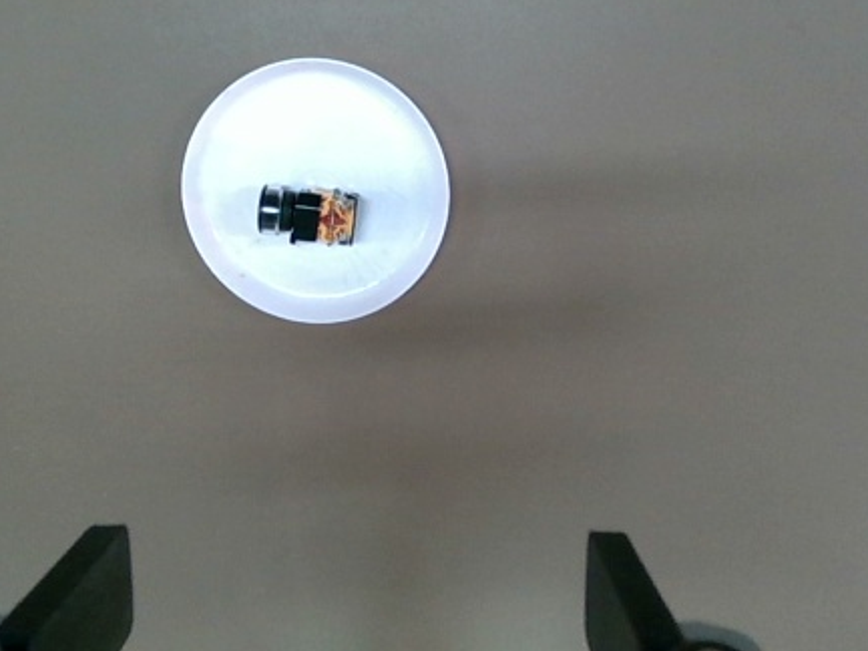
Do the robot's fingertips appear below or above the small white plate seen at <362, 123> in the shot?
below
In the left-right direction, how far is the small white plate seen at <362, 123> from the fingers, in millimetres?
left: 22 millimetres
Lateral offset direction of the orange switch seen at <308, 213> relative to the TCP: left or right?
left
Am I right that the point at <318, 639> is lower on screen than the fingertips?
yes
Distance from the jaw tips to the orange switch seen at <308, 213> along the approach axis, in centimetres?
37.0 centimetres
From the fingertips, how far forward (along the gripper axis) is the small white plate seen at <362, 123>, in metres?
0.381 metres
